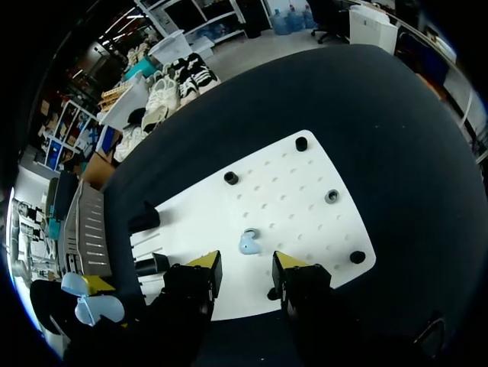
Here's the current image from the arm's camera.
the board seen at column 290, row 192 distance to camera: 14.7 cm.
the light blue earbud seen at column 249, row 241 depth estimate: 11.7 cm.
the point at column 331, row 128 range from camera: 15.9 cm.
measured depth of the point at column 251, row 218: 15.3 cm.
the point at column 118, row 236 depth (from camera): 23.3 cm.
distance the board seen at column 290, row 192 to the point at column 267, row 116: 10.7 cm.
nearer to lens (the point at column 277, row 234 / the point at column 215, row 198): The point at column 277, row 234.
